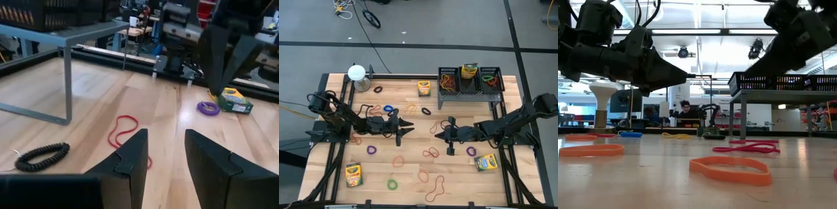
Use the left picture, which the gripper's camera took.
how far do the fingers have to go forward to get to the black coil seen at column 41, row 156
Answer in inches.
approx. 4.0 inches
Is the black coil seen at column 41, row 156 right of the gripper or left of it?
left
